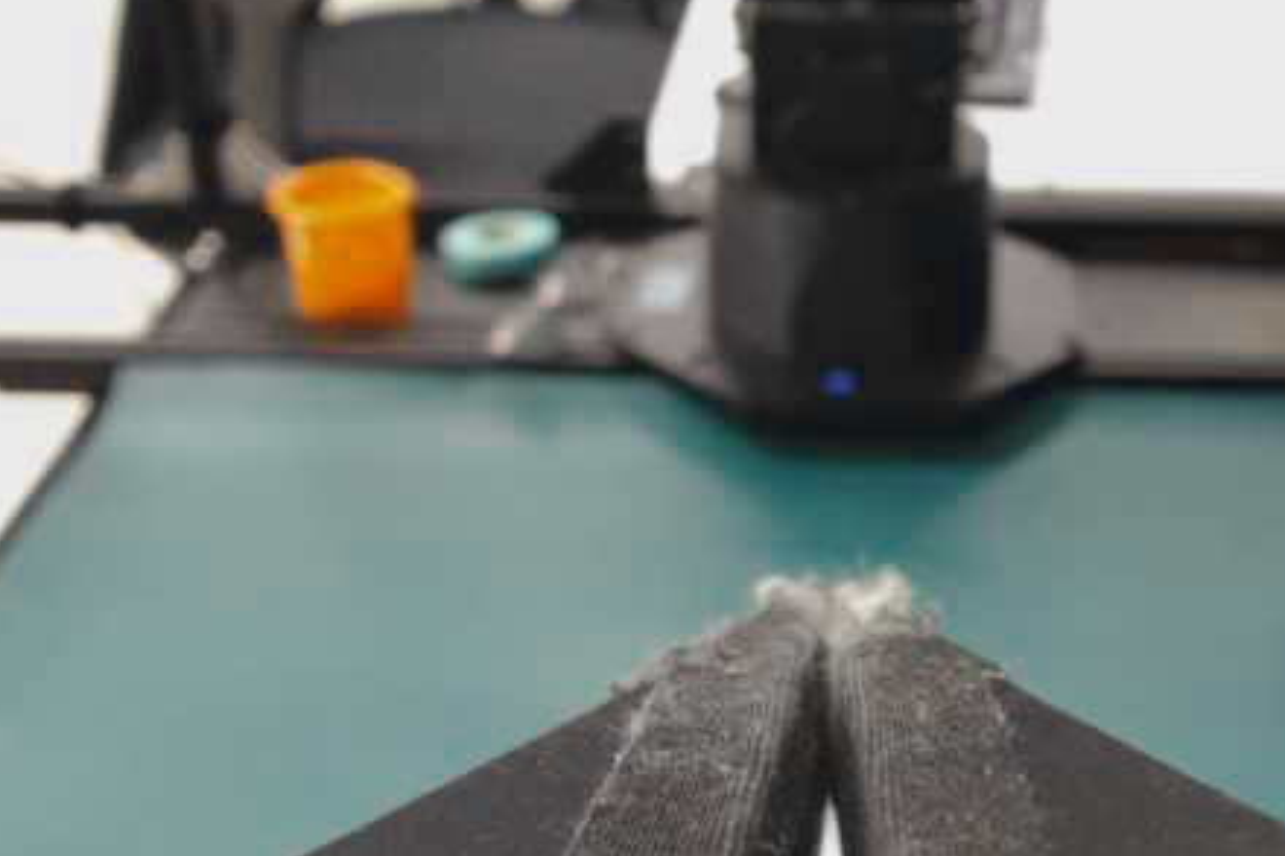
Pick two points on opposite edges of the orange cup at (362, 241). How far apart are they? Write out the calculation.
True size ≈ 5.6 cm
Edge pixels: (284, 241), (413, 241)
Size in pixels = 413 - 284 = 129 px
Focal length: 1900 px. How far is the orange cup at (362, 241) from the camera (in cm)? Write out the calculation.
Distance from the camera = focal length * true size / size in pixels = 1900 * 5.6 / 129 = 82.5 cm
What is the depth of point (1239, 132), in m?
1.098
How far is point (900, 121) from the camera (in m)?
0.738
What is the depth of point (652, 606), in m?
0.671
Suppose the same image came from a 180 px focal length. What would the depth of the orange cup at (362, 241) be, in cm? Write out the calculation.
Distance from the camera = focal length * true size / size in pixels = 180 * 5.6 / 129 = 7.8 cm
